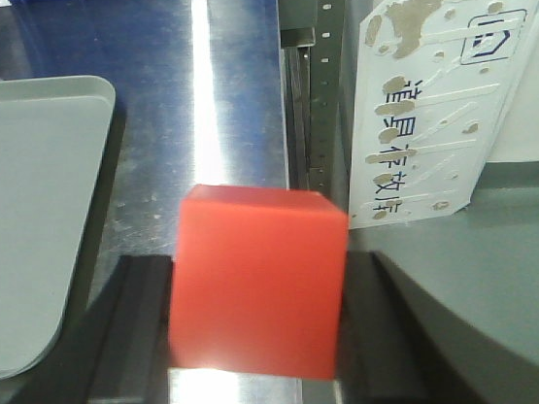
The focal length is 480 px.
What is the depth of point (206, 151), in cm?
36.7
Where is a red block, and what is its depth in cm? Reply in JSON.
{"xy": [257, 270], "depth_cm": 9.1}
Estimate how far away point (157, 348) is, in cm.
8.3
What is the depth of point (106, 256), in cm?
31.8
